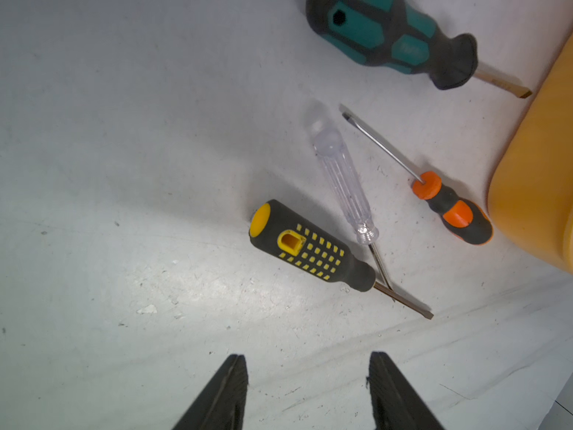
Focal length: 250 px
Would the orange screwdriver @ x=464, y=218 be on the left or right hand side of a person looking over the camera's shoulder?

right

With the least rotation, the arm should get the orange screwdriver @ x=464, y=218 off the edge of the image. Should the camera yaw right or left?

left

